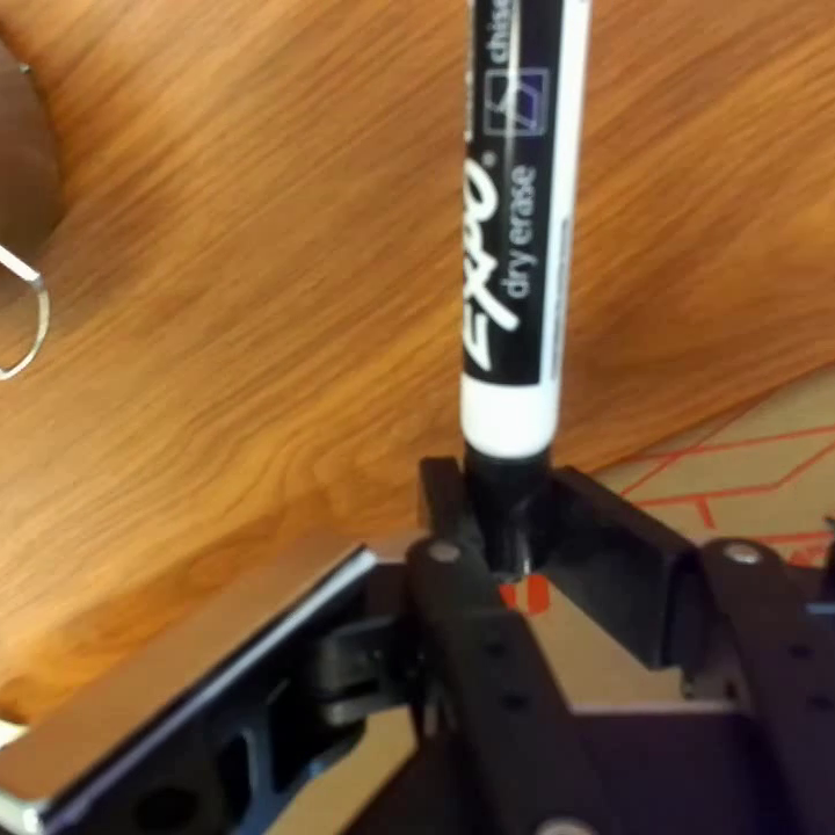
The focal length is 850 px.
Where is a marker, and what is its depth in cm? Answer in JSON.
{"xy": [527, 56], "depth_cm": 11.7}
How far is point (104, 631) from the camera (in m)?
0.355
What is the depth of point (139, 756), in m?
0.087
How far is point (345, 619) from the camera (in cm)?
12.0
